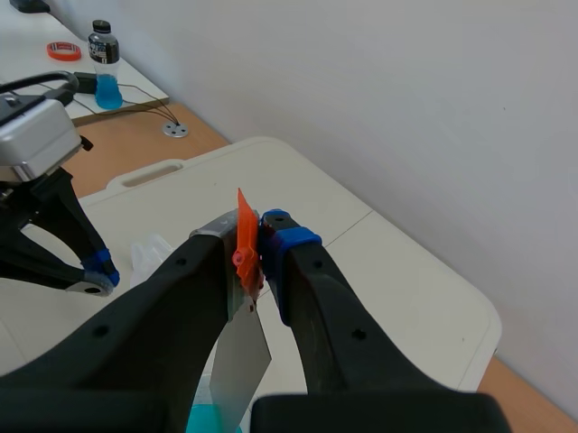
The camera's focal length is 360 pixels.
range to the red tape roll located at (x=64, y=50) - 43.2 in
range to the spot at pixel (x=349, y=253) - 21.7 in
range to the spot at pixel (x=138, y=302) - 2.9 in
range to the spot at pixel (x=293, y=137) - 33.9 in
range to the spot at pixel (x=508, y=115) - 21.7 in
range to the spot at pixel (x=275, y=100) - 33.5 in
